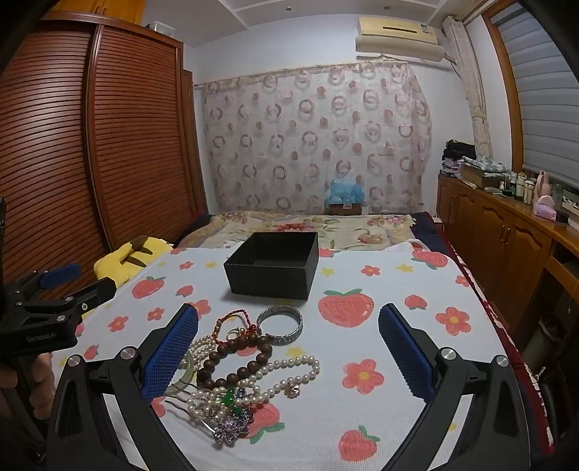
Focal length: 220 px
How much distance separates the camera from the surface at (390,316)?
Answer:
about 0.3 ft
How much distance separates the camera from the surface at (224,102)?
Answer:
about 6.4 ft
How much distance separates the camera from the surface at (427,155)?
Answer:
about 5.8 ft
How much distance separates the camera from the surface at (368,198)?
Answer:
about 6.8 ft
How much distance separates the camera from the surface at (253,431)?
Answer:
about 0.5 ft
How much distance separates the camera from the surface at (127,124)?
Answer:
about 2.5 ft
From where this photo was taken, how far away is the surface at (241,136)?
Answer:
about 6.8 ft
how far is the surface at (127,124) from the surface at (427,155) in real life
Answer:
about 7.9 ft
